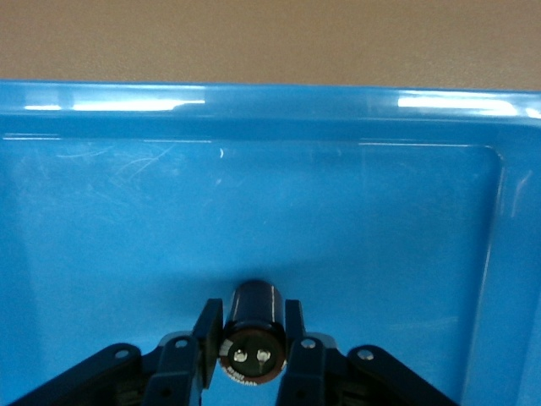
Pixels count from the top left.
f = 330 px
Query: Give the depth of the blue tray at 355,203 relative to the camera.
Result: Roughly 178 millimetres.
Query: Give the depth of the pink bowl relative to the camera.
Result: I don't see any pink bowl in this image.
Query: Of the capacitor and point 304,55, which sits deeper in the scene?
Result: Looks like point 304,55.
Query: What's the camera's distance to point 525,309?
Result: Depth: 176 millimetres.
